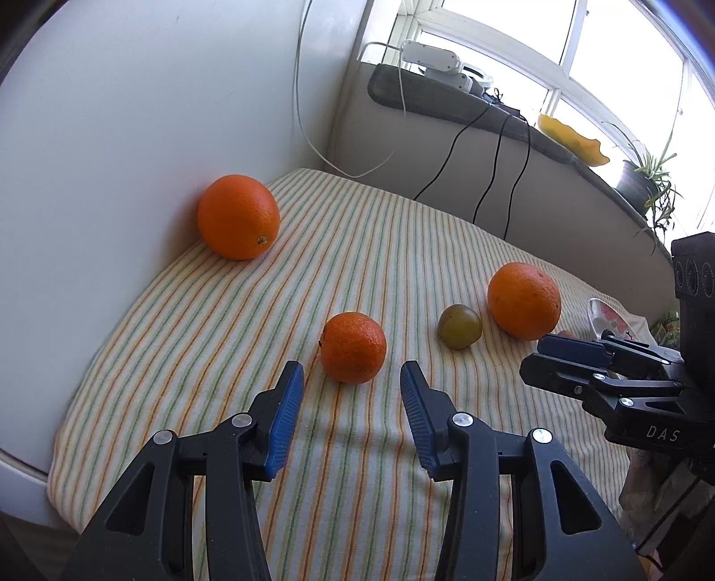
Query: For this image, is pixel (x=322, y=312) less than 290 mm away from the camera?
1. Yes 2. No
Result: 1
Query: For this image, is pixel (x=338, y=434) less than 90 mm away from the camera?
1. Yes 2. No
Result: 2
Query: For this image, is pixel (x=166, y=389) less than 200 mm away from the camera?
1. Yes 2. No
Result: 1
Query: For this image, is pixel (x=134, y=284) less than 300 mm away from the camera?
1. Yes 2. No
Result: 1
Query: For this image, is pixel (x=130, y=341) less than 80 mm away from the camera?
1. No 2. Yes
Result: 1
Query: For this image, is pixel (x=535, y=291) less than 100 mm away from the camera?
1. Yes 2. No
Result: 2
